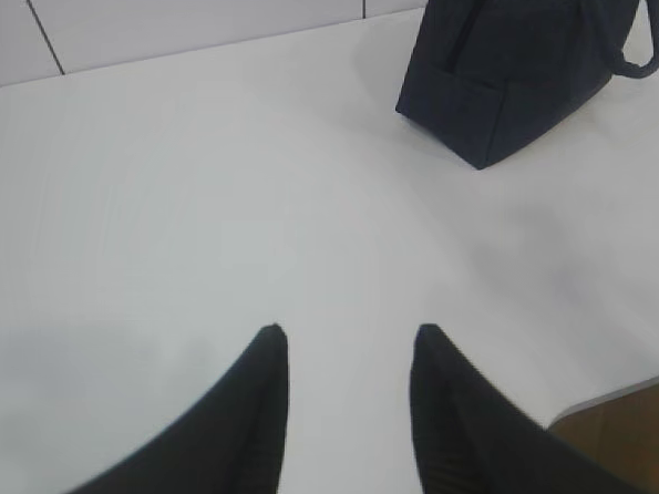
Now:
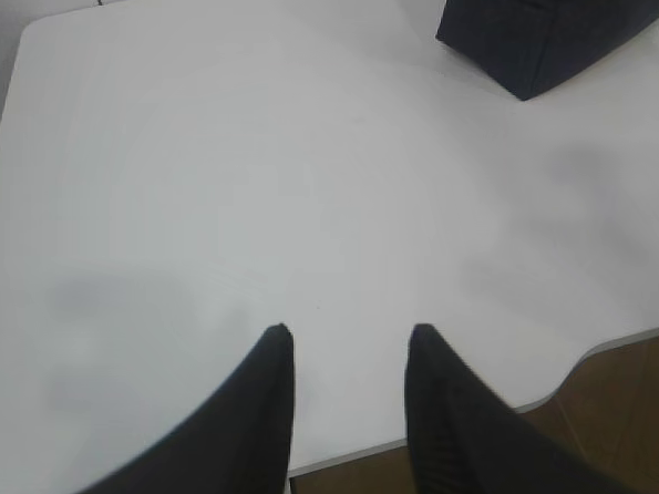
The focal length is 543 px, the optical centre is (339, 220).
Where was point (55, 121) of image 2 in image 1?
[15, 193]
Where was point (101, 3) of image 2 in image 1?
[63, 73]
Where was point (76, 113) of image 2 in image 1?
[37, 184]
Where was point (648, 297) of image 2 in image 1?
[608, 360]
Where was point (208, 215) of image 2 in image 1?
[176, 288]
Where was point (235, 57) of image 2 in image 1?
[200, 127]
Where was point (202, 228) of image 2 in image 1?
[170, 302]
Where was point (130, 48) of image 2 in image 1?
[93, 118]
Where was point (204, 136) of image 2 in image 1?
[170, 207]
